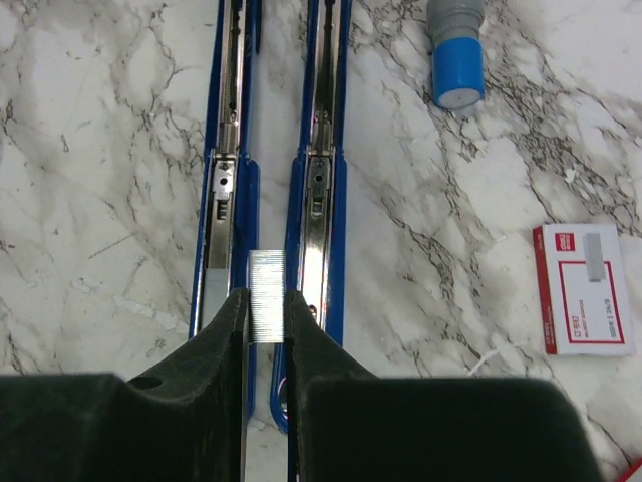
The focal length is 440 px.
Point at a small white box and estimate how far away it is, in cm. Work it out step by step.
Pixel: (587, 323)
Endpoints: (576, 223), (591, 353)
Apparent size = √((591 - 576)² + (353 - 223)²) = 131 px
Physical size ≈ 6.7 cm
Depth = focal length · physical size / apparent size = 440 · 6.7 / 131 = 22.5 cm
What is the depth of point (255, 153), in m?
0.262
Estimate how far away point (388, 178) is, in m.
0.254
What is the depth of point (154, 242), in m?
0.253
